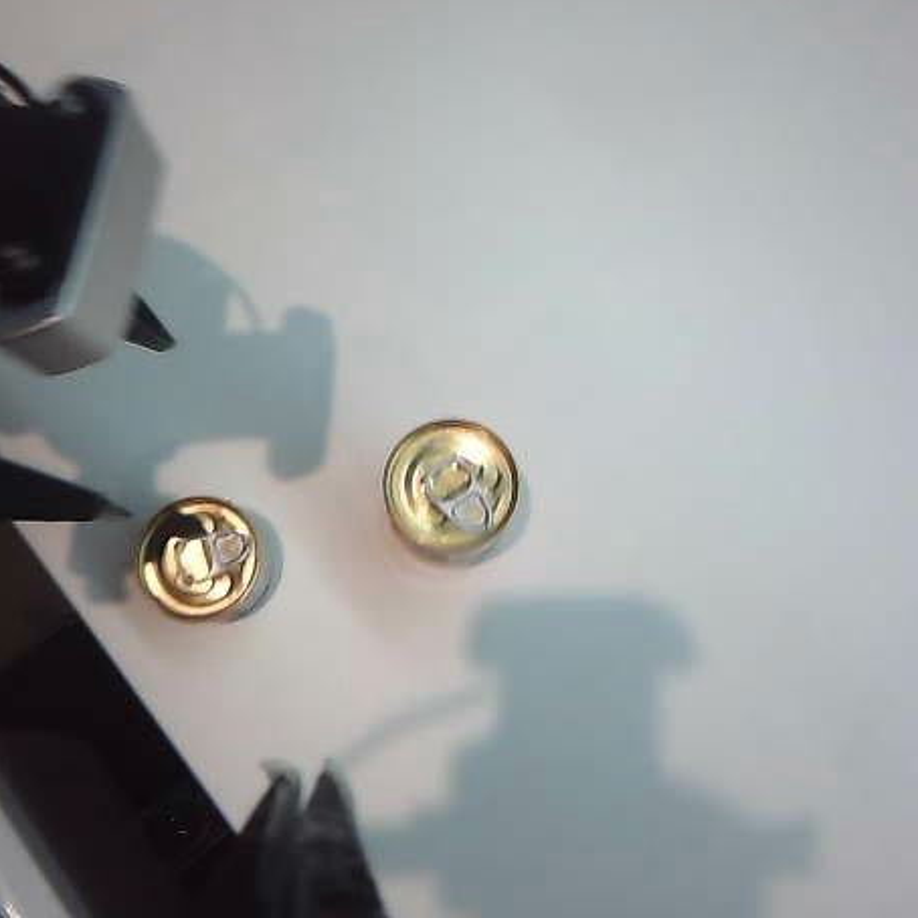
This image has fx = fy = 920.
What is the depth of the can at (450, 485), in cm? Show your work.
True size ≈ 5.4 cm
Edges: (450, 419), (450, 559)
Size in pixels = 559 - 419 = 140 px
Distance from the camera = focal length × true size / size in pixels = 920 × 5.4 / 140 = 35.5 cm
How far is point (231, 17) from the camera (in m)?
0.494
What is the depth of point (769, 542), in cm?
42.1
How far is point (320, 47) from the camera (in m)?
0.488
